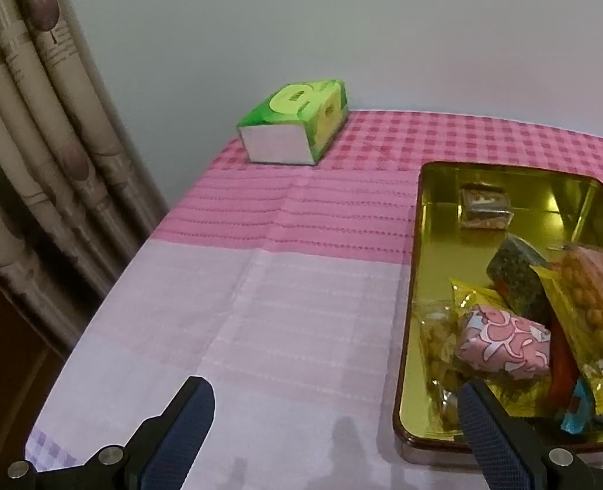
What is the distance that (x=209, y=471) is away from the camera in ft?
0.633

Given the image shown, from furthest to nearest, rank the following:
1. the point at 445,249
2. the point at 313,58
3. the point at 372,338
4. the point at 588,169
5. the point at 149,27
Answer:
the point at 149,27
the point at 313,58
the point at 588,169
the point at 445,249
the point at 372,338

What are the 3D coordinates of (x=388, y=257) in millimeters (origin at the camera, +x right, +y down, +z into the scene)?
(71, 10, 290)

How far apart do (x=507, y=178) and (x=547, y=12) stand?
0.268 metres

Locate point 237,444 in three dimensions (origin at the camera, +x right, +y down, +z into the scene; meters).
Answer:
(-0.044, 0.126, 0.204)

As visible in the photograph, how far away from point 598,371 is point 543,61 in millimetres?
421

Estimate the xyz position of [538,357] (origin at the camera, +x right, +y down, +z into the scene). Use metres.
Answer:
(0.114, 0.052, 0.140)

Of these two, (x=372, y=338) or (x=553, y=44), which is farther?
(x=553, y=44)

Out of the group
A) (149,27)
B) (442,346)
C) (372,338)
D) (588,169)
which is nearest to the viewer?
(442,346)

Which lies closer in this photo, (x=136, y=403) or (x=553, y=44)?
(x=136, y=403)

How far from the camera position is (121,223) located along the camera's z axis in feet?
2.554

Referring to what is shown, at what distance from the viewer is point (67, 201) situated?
2.101 ft

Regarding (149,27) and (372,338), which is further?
(149,27)

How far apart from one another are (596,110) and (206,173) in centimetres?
54.7

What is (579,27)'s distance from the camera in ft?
0.943

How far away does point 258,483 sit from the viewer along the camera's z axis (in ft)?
0.597

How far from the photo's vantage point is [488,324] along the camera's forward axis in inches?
6.17

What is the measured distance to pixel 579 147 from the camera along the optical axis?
35.4 cm

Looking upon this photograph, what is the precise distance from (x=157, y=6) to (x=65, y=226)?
0.462 m

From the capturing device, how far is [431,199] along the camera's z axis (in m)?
0.312

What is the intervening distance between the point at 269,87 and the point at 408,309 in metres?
0.468

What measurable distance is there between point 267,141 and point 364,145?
4.67 inches

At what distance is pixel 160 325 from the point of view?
29.3 cm
